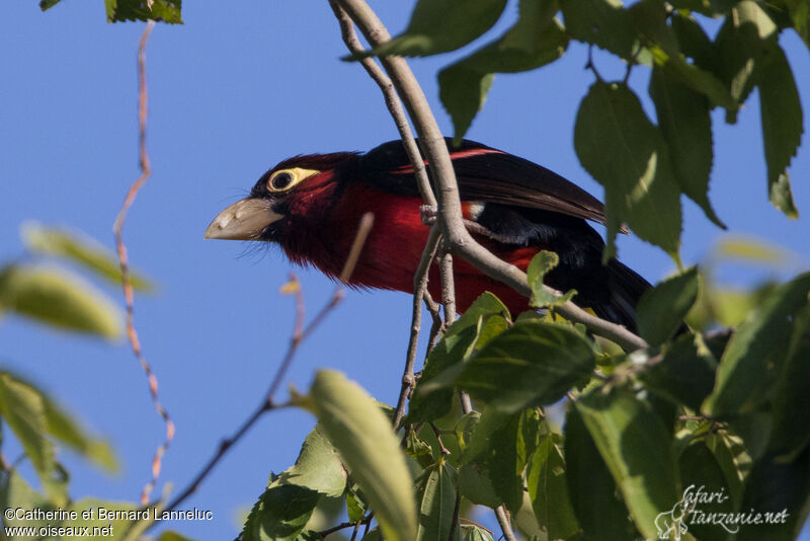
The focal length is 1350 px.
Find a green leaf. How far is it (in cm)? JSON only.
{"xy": [629, 166], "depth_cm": 63.4}
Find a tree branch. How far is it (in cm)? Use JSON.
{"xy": [284, 365], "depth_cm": 57.7}
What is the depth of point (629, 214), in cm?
63.1
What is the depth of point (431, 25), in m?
0.601
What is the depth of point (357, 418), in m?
0.542
